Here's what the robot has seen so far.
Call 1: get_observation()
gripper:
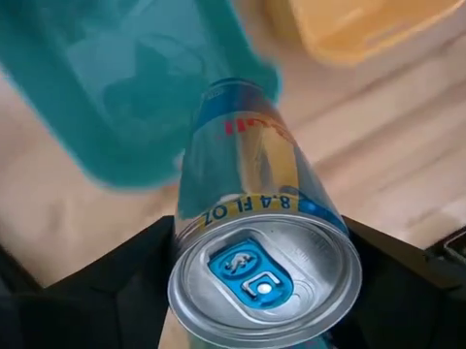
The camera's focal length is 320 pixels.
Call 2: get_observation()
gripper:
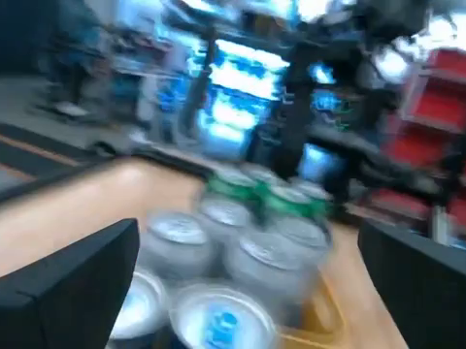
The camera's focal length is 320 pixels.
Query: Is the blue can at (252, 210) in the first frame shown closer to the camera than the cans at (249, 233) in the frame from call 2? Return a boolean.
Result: true
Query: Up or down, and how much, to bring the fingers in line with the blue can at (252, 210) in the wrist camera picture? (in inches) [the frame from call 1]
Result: 0.9 inches up
